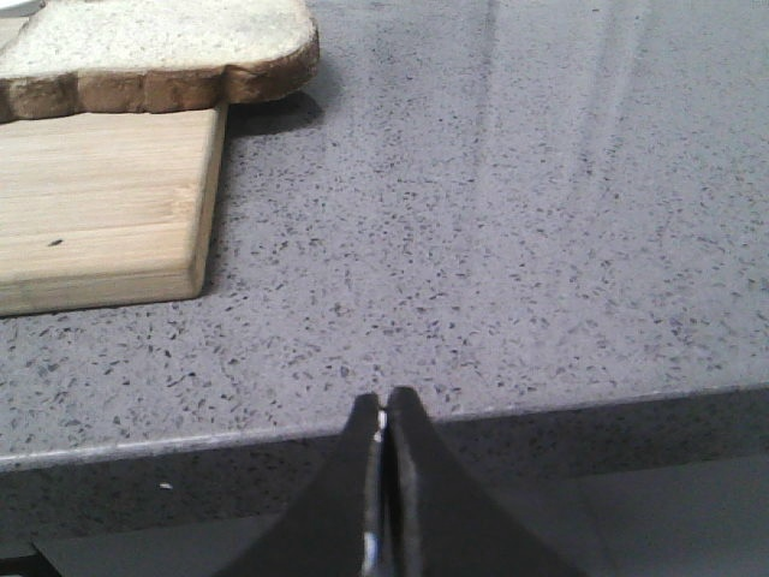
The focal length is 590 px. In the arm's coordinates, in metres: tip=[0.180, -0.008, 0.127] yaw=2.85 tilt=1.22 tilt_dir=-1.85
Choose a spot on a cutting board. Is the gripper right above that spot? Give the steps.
Cutting board: at (108, 195)
Spot straight below the gripper: (400, 506)
Gap right in the picture ≈ -0.095 m
Gap up in the picture ≈ 0.103 m
Picture right, in the arm's axes = (cos(yaw), sin(yaw)) = (cos(2.85), sin(2.85)) = (-0.958, 0.287)
Picture up, in the arm's axes = (-sin(yaw), cos(yaw)) = (-0.287, -0.958)
Move = gap right · picture right + gap up · picture up = -0.095 · (-0.958, 0.287) + 0.103 · (-0.287, -0.958) = (0.061, -0.126) m
Target = tip + move = (0.180, -0.008) + (0.061, -0.126) = (0.241, -0.134) m
Length of the move = √(0.061² + (-0.126)²) = 0.140 m
Lined up (within 0.02 m)? 0.140 ≥ 0.02, so no
